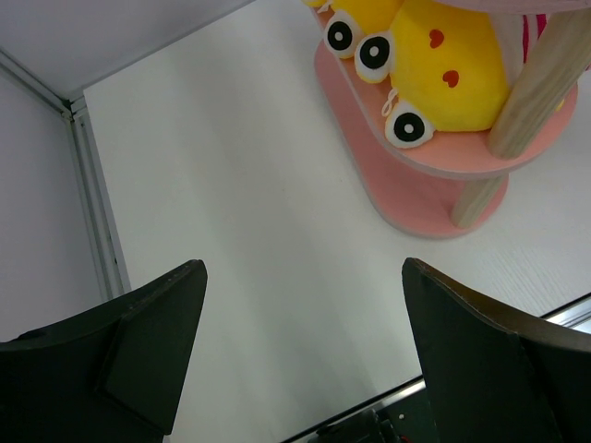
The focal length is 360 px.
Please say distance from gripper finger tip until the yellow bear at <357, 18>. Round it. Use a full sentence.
The gap from the gripper tips to the yellow bear at <357, 18> is around 26 centimetres.
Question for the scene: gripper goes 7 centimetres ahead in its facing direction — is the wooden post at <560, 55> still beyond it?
yes
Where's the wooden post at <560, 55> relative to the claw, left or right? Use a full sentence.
The wooden post at <560, 55> is positioned to the gripper's right.
